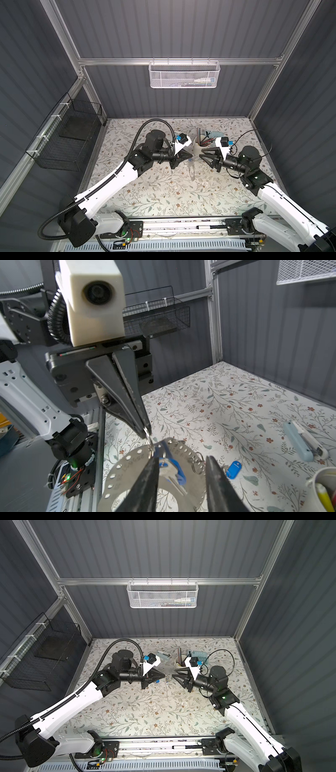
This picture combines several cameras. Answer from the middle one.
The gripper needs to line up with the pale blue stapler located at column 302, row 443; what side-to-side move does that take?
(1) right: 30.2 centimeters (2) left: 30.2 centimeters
1
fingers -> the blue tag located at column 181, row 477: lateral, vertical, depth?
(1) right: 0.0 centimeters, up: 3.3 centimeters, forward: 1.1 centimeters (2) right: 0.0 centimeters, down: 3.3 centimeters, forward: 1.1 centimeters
2
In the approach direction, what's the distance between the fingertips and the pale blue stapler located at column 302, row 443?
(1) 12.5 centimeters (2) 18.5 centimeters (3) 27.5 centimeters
2
